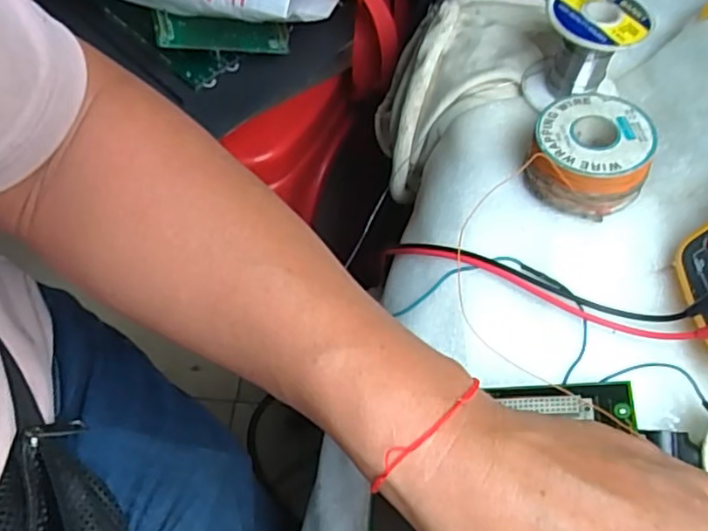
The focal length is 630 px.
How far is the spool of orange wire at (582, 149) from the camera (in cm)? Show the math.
Edges: (526, 160), (653, 160)
Physical span ~ 7.6 cm
Span in the image = 653 - 526 = 127 px
Distance from the camera = focal length * physical span / span in the image = 630 * 7.6 / 127 = 37.7 cm
